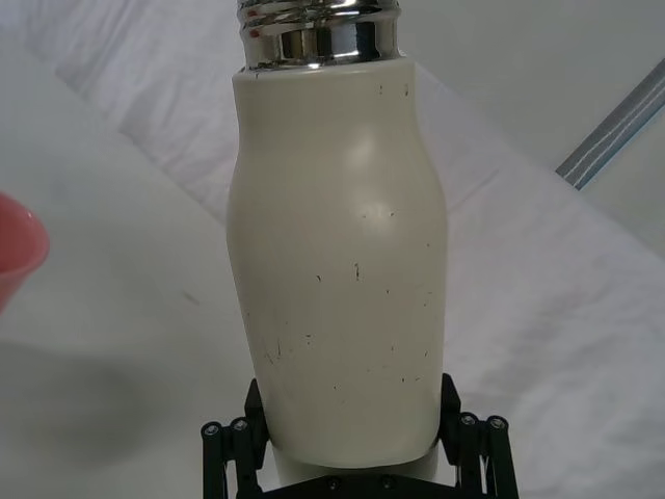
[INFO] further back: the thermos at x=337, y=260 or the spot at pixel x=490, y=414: The spot at pixel x=490, y=414
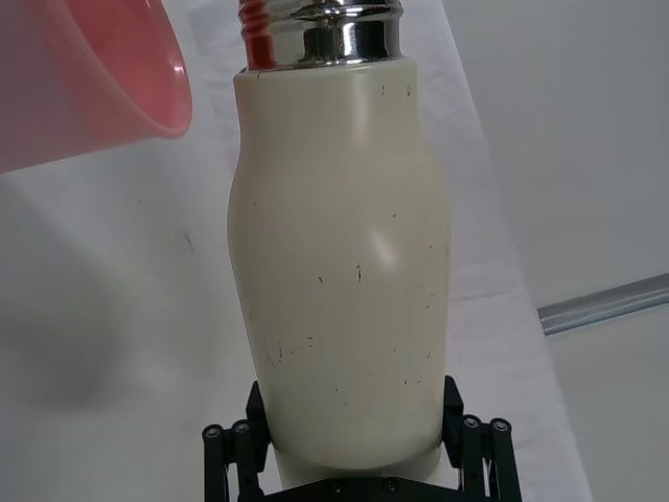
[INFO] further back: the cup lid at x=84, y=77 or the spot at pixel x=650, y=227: The spot at pixel x=650, y=227
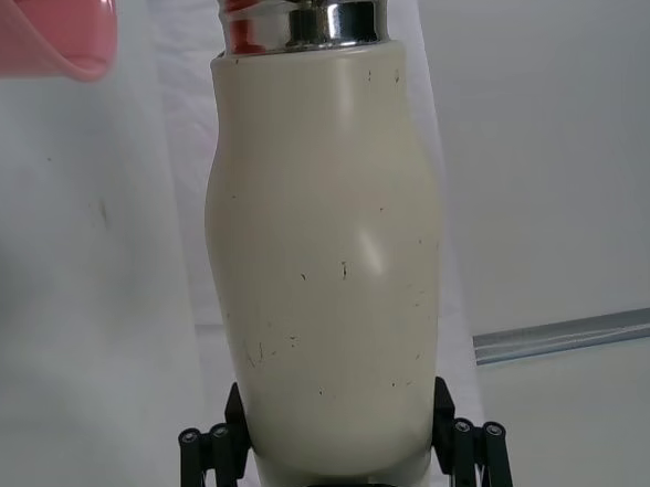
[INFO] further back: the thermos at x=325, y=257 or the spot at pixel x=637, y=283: The spot at pixel x=637, y=283
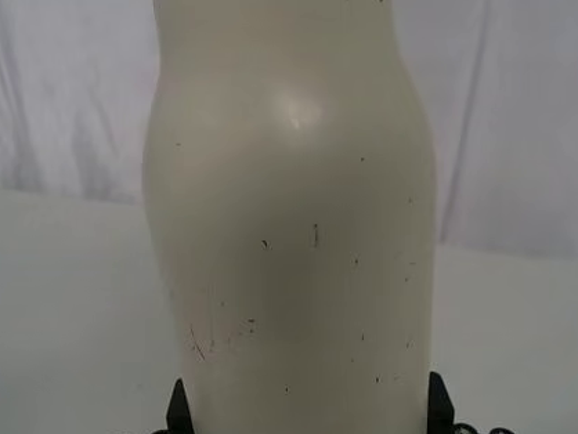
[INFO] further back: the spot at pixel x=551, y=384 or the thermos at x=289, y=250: The spot at pixel x=551, y=384
